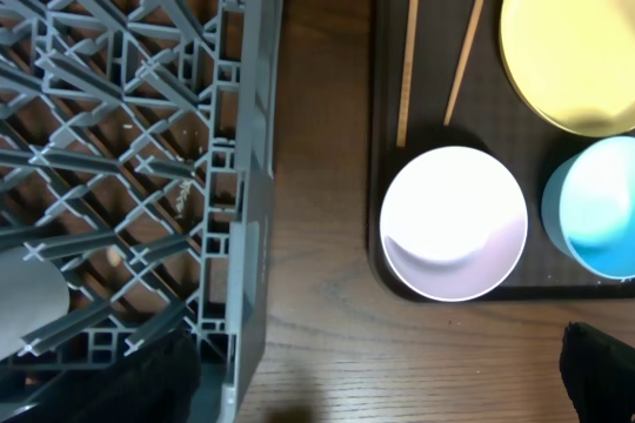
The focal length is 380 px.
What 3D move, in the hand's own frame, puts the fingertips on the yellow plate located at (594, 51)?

The gripper should go 20.9 cm right, 5.2 cm up and 31.8 cm forward.

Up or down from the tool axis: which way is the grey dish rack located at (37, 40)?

Shift up.

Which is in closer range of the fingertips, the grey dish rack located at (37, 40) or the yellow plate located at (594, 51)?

Go with the grey dish rack.

